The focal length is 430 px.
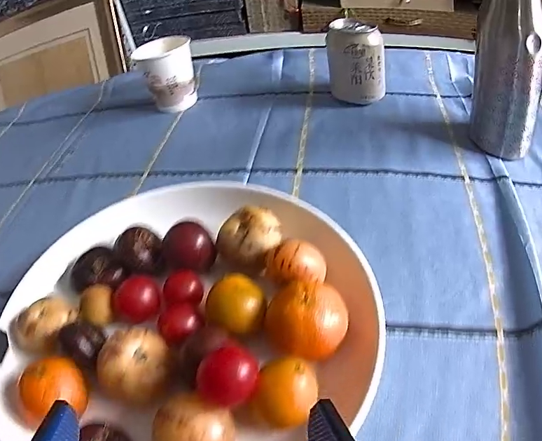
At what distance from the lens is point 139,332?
23.9 centimetres

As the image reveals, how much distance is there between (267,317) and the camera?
0.792 feet

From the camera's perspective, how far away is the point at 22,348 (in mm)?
256

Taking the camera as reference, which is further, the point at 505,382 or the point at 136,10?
the point at 136,10

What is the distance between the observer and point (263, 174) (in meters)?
0.404

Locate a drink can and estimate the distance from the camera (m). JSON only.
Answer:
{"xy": [358, 62], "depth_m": 0.445}

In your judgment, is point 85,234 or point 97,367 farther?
point 85,234

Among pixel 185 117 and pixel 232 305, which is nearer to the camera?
pixel 232 305

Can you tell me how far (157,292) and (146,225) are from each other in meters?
0.076

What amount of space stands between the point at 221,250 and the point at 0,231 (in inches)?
10.94

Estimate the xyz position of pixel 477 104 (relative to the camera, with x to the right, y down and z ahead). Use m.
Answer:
(0.211, -0.124, 0.392)

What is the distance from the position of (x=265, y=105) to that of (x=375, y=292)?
0.320 m

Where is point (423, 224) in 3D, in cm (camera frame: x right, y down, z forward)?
(12.4, 0.0, 33.5)

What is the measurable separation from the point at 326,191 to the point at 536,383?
22.9 centimetres

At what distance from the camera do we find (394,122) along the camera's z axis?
1.477 feet

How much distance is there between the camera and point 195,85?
0.563 meters

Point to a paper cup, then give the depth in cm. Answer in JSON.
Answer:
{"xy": [167, 72], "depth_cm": 48.7}

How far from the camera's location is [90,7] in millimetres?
1162

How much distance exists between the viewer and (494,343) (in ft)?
0.823

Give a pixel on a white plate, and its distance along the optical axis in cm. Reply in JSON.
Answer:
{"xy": [361, 268], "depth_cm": 26.5}

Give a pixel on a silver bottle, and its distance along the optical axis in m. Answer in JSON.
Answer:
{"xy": [510, 51], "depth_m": 0.330}
